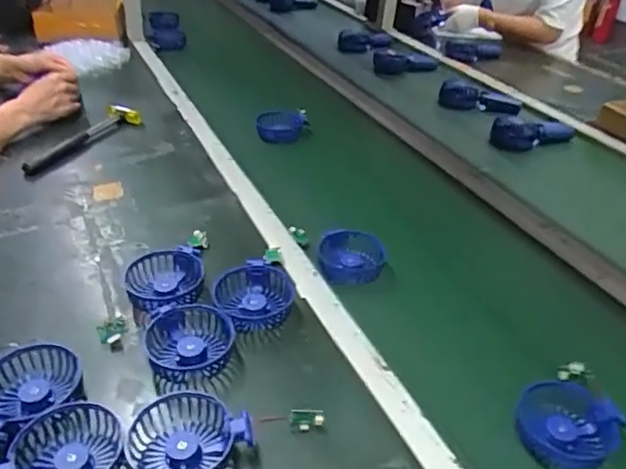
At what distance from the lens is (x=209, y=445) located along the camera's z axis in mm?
501

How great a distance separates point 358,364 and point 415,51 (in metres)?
1.06

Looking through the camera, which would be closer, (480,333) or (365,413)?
(365,413)

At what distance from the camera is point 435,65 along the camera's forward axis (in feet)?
4.64

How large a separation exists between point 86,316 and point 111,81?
2.213 ft

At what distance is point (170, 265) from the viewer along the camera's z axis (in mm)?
665

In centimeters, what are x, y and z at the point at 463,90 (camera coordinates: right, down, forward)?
(32.8, -31.5, 124.5)

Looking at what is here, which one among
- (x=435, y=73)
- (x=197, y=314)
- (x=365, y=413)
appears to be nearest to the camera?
(x=365, y=413)

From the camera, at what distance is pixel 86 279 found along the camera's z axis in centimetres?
66.3

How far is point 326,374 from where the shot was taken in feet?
1.92

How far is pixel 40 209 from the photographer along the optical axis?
0.76 m

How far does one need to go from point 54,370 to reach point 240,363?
0.576 ft

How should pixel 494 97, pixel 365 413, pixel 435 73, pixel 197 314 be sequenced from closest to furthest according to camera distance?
pixel 365 413, pixel 197 314, pixel 494 97, pixel 435 73

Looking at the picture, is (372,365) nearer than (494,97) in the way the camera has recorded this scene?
Yes

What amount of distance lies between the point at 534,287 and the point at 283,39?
32.63 inches

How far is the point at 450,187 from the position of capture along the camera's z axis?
100.9 cm

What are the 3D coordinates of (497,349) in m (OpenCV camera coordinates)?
(0.266, 0.166, 0.820)

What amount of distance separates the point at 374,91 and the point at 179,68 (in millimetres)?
432

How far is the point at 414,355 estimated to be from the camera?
88.3cm

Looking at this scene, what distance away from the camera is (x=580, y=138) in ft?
3.68

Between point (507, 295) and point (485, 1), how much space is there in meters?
1.33

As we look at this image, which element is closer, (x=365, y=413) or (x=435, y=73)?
(x=365, y=413)

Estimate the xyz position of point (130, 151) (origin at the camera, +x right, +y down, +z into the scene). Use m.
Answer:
(-0.291, -0.132, 0.909)
